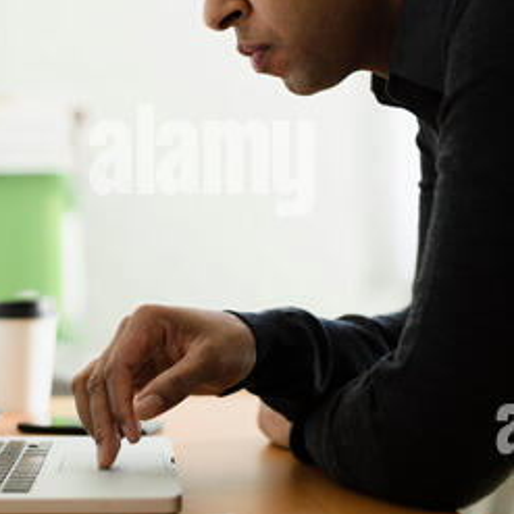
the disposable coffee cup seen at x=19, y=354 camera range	5.3 feet
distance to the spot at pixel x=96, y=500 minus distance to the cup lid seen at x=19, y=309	-1.5 feet
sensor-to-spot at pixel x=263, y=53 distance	4.9 feet
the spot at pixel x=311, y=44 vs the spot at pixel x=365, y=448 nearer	the spot at pixel x=365, y=448
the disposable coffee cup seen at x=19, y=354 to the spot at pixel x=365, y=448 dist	1.7 feet
